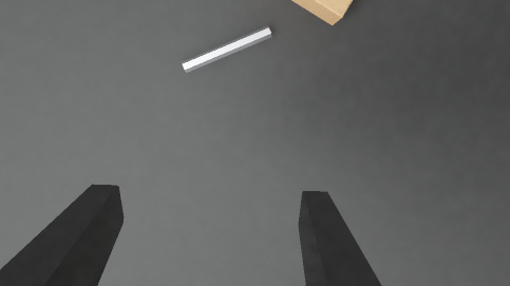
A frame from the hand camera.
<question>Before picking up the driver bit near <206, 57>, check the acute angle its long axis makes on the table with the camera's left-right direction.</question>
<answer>23°.</answer>
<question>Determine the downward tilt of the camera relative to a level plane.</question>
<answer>80°.</answer>
